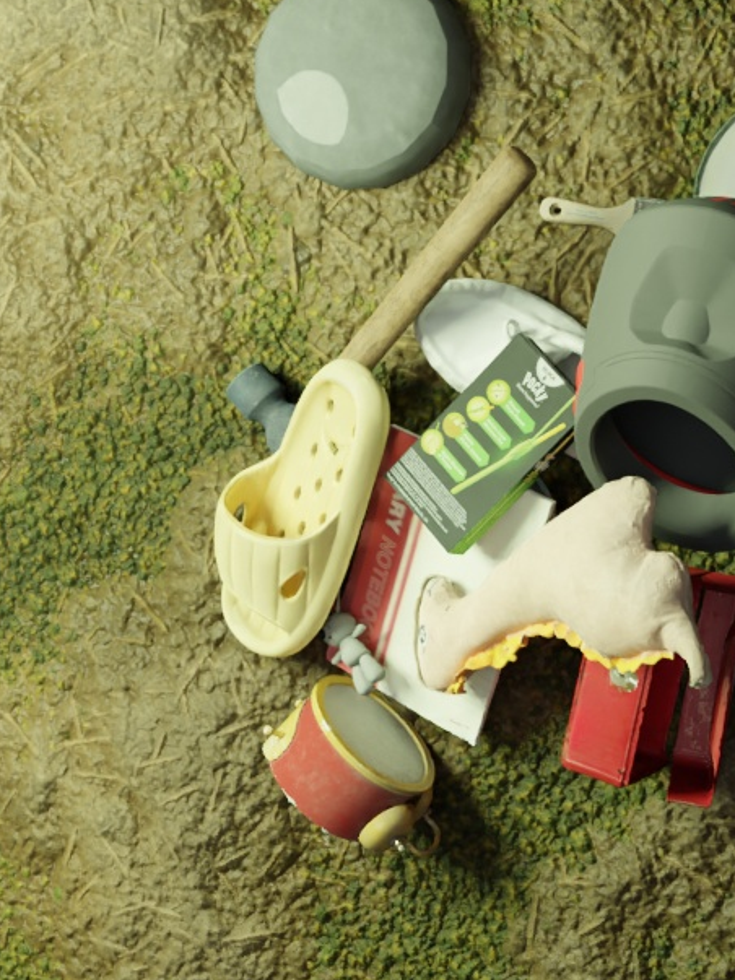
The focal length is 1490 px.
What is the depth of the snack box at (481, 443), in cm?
108.5
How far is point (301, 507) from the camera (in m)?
1.092
